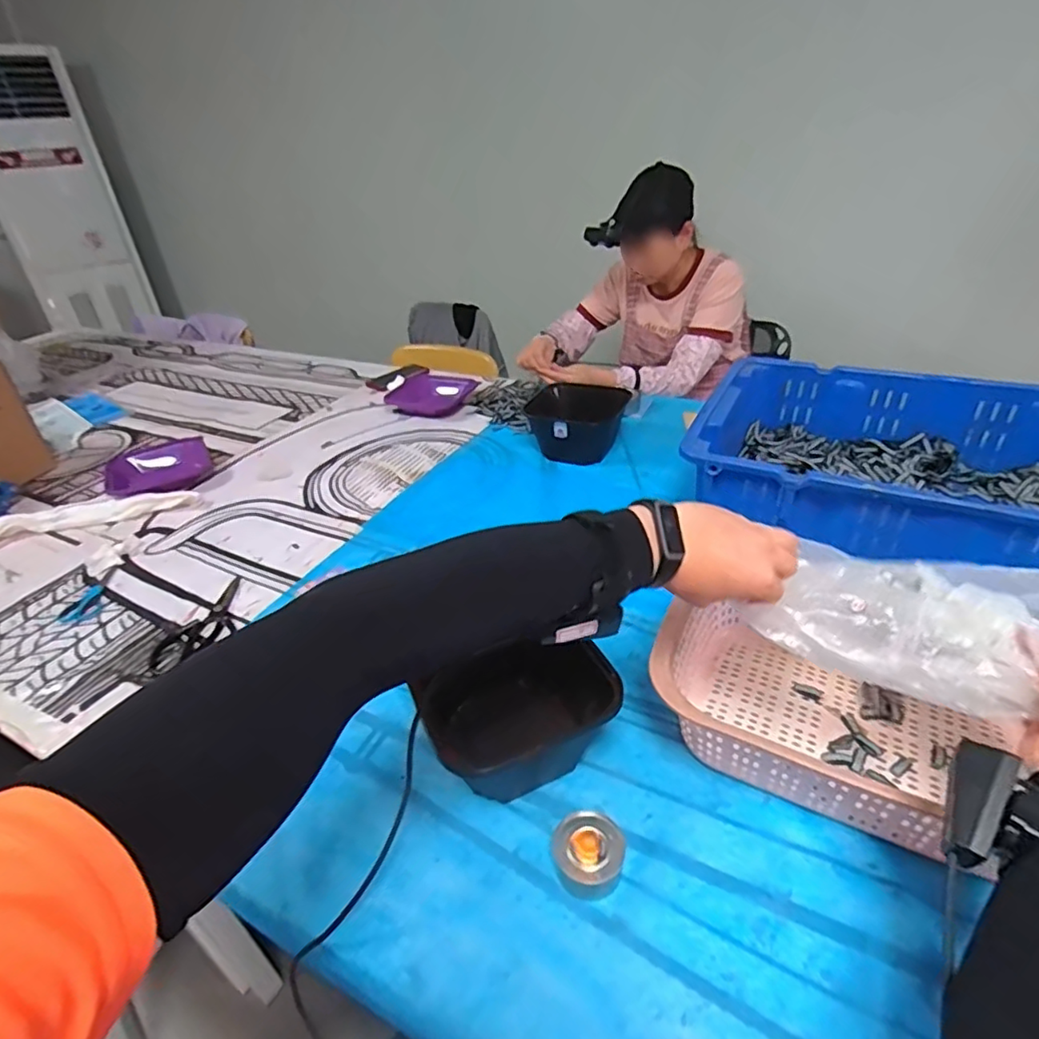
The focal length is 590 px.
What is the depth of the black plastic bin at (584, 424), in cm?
116.8
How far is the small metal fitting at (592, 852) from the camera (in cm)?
51.0
